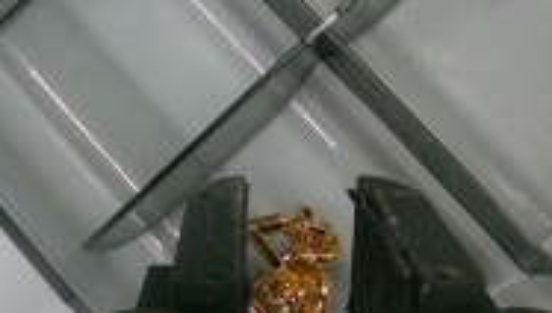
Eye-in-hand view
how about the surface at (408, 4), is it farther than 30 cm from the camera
no
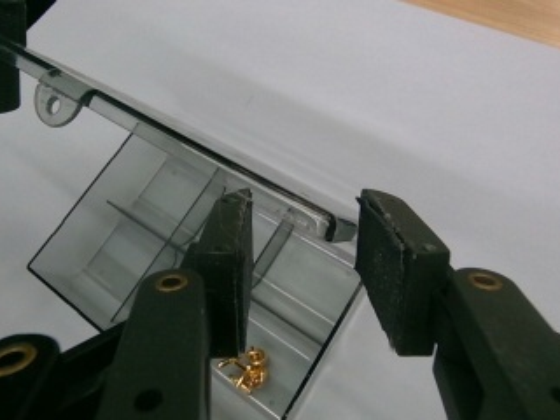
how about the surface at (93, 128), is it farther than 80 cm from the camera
no
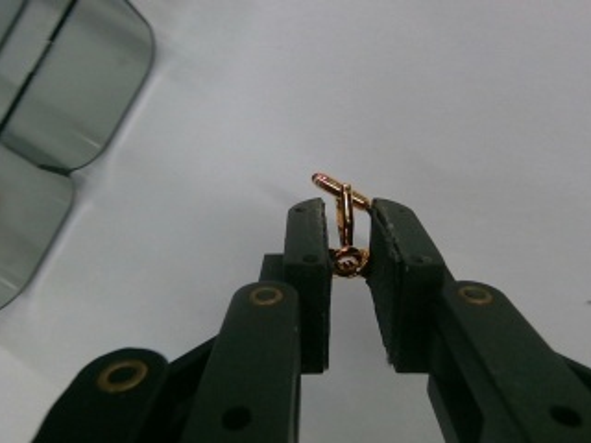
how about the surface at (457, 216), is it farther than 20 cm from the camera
no
